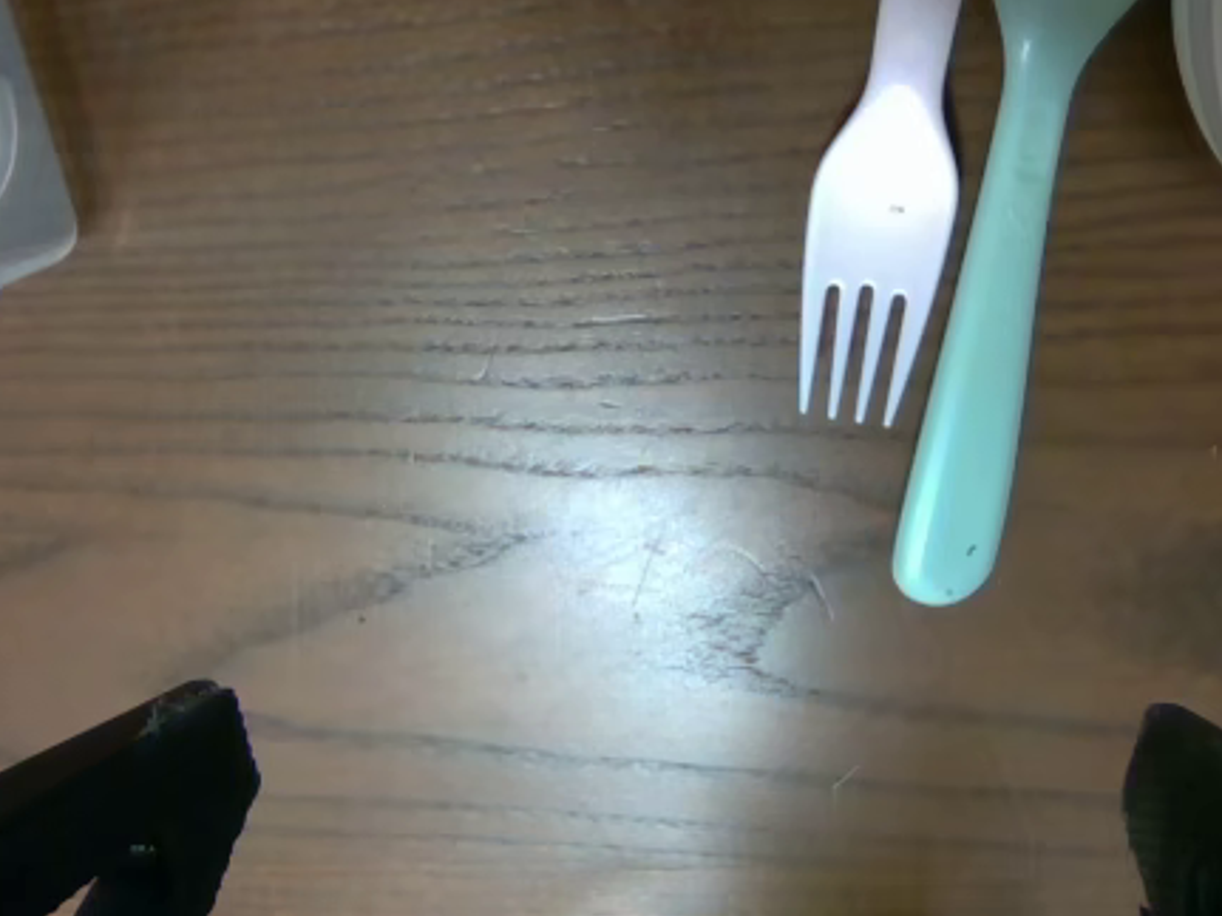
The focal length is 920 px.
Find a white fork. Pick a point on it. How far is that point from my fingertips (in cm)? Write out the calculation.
Where the fingertips would meet: at (673, 770), depth ≈ 9.5 cm
White fork: at (888, 177), depth ≈ 15.8 cm
Ahead = object depth − fingertip depth = 15.8 − 9.5 = 6.3 cm
Right of the fingertips ≈ 3.7 cm
Down from the fingertips ≈ -7.9 cm
Distance = √(ahead² + right² + down²) = √(6.3² + 3.7² + (-7.9)²) = 10.8 cm
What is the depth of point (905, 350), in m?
0.17
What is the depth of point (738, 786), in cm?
22.2
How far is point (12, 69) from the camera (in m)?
0.17
